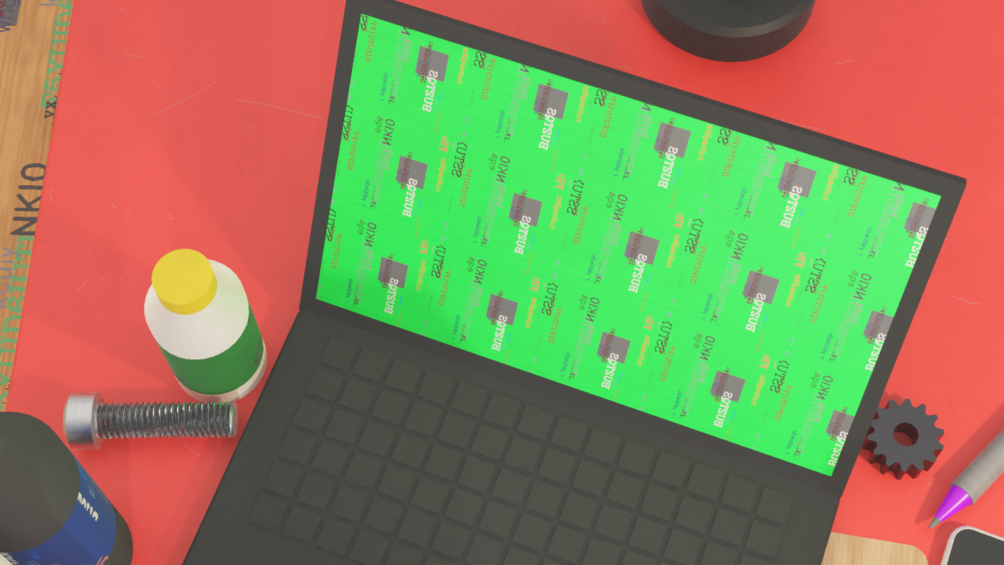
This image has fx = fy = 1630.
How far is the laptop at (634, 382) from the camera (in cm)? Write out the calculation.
Actual size ≈ 31.0 cm
Edges: (302, 286), (860, 448)
Apparent size = √((860 - 302)² + (448 - 286)²) = 581 px
Distance from the camera = focal length × actual size / apparent size = 1630 × 31.0 / 581 = 87.0 cm
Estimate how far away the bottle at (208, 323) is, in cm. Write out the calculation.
Actual size ≈ 5.0 cm
Edges: (159, 345), (250, 306)
Apparent size = √((250 - 159)² + (345 - 306)²) = 99 px
Distance from the camera = focal length × actual size / apparent size = 1630 × 5.0 / 99 = 82.3 cm
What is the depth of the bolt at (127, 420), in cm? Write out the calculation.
Actual size ≈ 9.1 cm
Edges: (63, 420), (237, 420)
Apparent size = 237 - 63 = 174 px
Distance from the camera = focal length × actual size / apparent size = 1630 × 9.1 / 174 = 85.2 cm
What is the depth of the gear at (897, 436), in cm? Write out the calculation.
Actual size ≈ 3.9 cm
Edges: (870, 425), (939, 453)
Apparent size = √((939 - 870)² + (453 - 425)²) = 74 px
Distance from the camera = focal length × actual size / apparent size = 1630 × 3.9 / 74 = 85.9 cm
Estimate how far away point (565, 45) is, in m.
0.99
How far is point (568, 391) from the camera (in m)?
0.88
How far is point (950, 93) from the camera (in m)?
0.97
